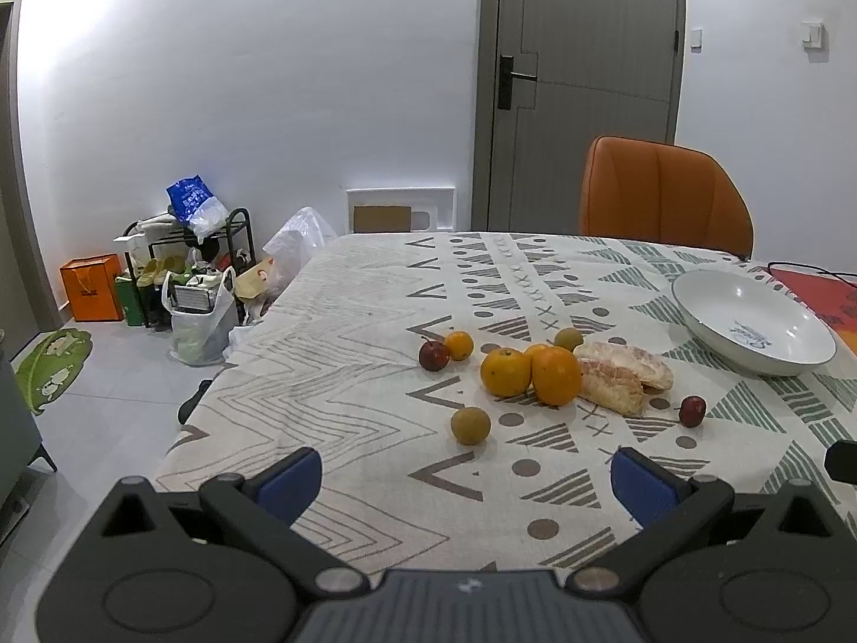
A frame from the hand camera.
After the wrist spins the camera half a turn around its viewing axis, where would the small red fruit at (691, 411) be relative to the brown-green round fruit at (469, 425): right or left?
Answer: left
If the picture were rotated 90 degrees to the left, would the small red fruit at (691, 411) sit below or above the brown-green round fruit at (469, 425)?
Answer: above
